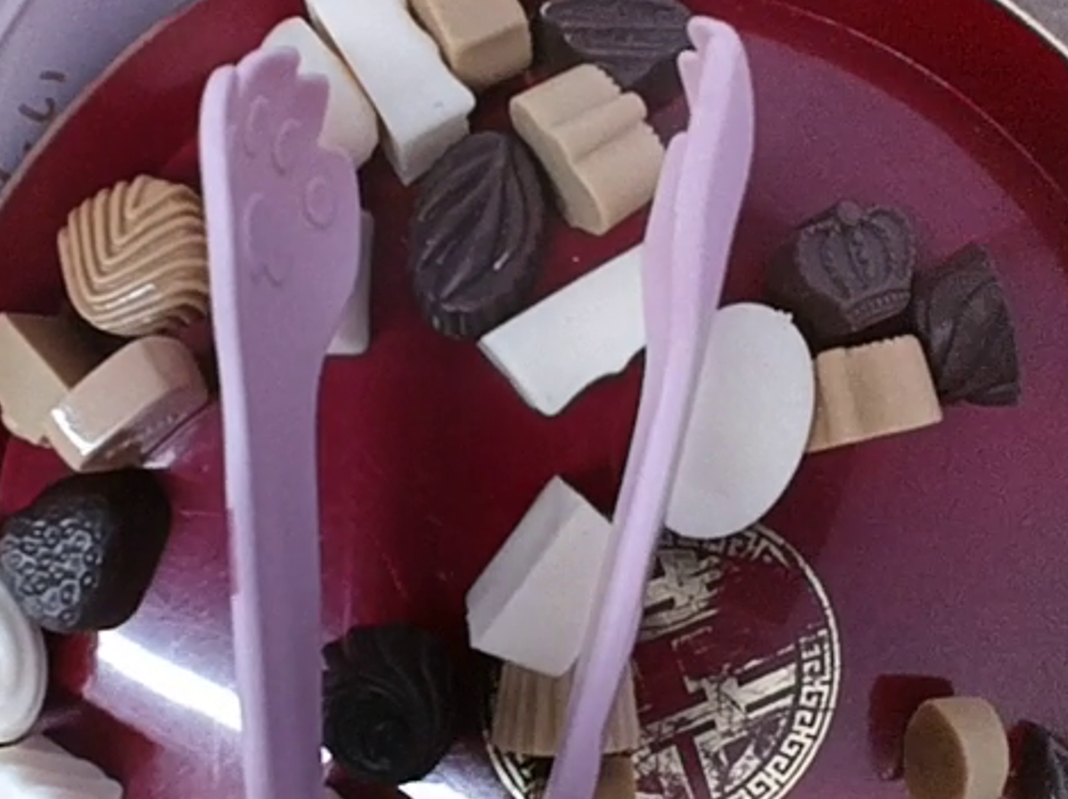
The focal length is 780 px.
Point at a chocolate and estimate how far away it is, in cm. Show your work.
Position in the image: (477, 231)
Edges: (411, 235), (543, 235)
Span in pixels = 543 - 411 = 132 px
Actual span ≈ 2.2 cm
Distance from the camera = focal length * actual span / span in pixels = 780 * 2.2 / 132 = 13.0 cm
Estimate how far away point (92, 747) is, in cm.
14.4
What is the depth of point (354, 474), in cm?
13.8
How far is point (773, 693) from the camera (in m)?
0.13
